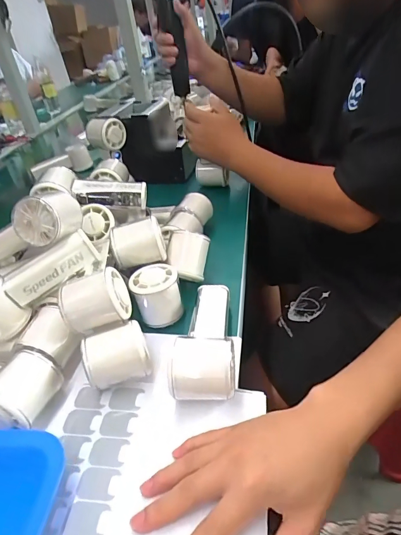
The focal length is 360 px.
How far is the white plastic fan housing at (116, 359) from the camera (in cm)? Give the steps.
Opposite edges: (83, 365), (147, 345)
Physical size: about 6.9 cm
Apparent size = sqrt((147 - 83)^2 + (365 - 345)^2) = 67 px
Depth = focal length * physical size / apparent size = 360 * 6.9 / 67 = 37.1 cm
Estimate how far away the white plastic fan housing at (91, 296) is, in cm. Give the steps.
Opposite edges: (61, 314), (127, 288)
Physical size: about 7.5 cm
Apparent size = sqrt((127 - 61)^2 + (314 - 288)^2) = 71 px
Depth = focal length * physical size / apparent size = 360 * 7.5 / 71 = 38.0 cm
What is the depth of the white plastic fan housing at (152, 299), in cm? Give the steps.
Opposite edges: (156, 263), (156, 328)
Physical size: about 7.7 cm
Apparent size = 328 - 263 = 65 px
Depth = focal length * physical size / apparent size = 360 * 7.7 / 65 = 42.6 cm
